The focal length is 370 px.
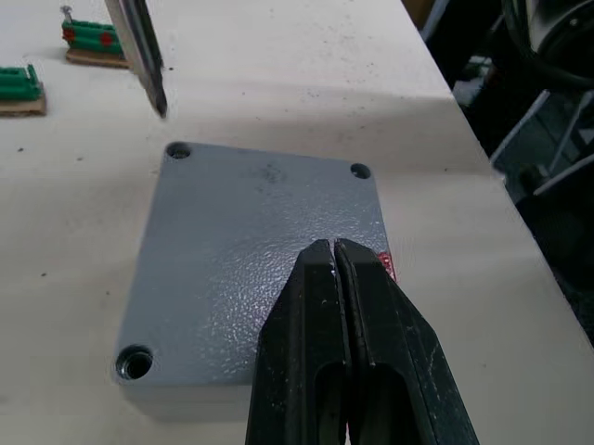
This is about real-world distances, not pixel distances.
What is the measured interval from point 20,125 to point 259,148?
0.12 meters

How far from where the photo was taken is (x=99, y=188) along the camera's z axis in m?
0.17

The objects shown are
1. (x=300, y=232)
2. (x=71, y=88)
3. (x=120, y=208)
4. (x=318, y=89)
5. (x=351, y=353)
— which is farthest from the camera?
(x=318, y=89)

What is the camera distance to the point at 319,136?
0.22m

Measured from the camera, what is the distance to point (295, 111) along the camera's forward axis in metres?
0.23

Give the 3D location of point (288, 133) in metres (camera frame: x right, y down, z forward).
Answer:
(-0.007, -0.052, 0.219)

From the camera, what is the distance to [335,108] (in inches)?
9.62

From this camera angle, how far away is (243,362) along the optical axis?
0.09 m

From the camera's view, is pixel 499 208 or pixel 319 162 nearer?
pixel 319 162

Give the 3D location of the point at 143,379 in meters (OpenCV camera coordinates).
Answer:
(-0.035, 0.036, 0.081)

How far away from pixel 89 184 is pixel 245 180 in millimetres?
96

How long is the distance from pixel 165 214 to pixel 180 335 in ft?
0.12

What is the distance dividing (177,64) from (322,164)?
0.539 feet

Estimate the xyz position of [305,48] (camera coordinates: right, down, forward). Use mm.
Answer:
(5, -134, 283)

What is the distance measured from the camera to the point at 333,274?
83 millimetres

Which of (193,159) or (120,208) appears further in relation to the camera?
(120,208)

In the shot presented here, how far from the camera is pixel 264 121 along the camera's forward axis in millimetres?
221

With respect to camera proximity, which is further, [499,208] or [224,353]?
[499,208]

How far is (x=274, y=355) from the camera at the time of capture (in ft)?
0.21

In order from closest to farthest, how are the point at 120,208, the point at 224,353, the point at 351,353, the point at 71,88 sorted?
1. the point at 351,353
2. the point at 224,353
3. the point at 120,208
4. the point at 71,88

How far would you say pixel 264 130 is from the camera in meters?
0.22

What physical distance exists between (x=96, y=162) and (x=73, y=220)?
3.5 centimetres
